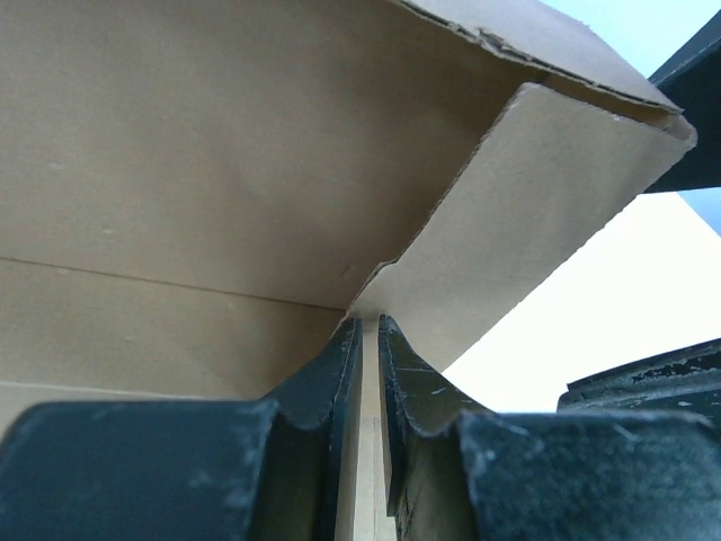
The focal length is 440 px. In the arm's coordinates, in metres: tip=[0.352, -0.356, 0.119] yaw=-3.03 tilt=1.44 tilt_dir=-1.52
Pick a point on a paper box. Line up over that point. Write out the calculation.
Paper box: pixel (219, 162)
Spot straight below the gripper: (369, 327)
Error right in the image ≈ -0.059 m
Error up in the image ≈ 0.051 m
Image right, in the arm's axes = (cos(yaw), sin(yaw)) = (cos(-3.03), sin(-3.03)) = (-0.994, -0.111)
Image up, in the arm's axes = (-sin(yaw), cos(yaw)) = (0.111, -0.994)
Move = error right * image right + error up * image up = -0.059 * (-0.994, -0.111) + 0.051 * (0.111, -0.994) = (0.064, -0.044) m
Target = tip + move = (0.352, -0.356) + (0.064, -0.044) = (0.416, -0.400) m
Length of the move = sqrt(0.064^2 + (-0.044)^2) = 0.078 m
Lined up to begin with (within 0.02 m)? 0.078 >= 0.02, so no
